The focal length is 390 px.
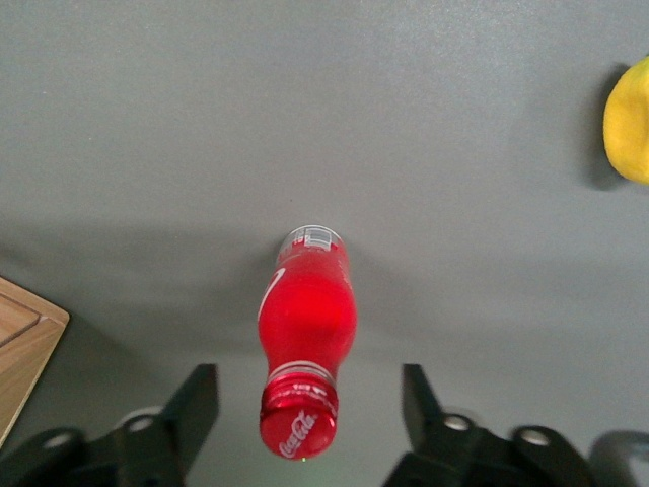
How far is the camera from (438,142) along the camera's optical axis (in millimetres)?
285

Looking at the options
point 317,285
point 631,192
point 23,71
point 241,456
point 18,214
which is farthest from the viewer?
point 241,456

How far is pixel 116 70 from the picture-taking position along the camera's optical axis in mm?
259

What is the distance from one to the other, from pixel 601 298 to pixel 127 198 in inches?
15.39

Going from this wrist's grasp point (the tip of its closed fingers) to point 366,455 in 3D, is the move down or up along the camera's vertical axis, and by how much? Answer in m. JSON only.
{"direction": "down", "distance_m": 0.143}

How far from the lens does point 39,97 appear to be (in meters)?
0.261

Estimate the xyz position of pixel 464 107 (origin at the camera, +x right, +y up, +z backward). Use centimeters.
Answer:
(9.7, 9.8, -27.9)

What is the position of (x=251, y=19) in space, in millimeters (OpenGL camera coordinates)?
(-51, 148, -256)

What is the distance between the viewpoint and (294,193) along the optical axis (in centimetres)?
28.9

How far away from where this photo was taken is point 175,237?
0.294 metres

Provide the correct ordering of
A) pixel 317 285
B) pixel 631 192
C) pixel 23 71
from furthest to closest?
pixel 631 192 > pixel 23 71 > pixel 317 285

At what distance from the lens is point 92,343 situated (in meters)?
0.314

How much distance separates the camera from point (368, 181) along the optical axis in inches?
11.43

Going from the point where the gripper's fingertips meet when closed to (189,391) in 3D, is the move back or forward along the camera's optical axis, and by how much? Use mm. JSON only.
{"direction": "back", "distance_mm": 31}

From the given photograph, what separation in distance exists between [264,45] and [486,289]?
0.822ft

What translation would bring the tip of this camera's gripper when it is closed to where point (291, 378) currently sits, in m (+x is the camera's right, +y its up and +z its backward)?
(-0.003, 0.007, 0.020)

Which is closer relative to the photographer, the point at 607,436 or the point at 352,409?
the point at 352,409

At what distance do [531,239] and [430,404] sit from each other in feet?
0.803

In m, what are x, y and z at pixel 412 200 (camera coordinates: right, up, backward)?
(0.063, 0.033, -0.296)

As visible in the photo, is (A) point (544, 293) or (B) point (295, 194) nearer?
(B) point (295, 194)

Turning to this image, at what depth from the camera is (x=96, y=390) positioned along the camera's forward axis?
1.069ft

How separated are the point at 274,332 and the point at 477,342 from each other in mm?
228

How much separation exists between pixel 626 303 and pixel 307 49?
33.4 centimetres

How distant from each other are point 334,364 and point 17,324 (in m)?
0.242

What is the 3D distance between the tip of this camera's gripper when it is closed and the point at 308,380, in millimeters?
22

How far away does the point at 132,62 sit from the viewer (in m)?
0.259

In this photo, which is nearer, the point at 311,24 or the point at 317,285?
the point at 317,285
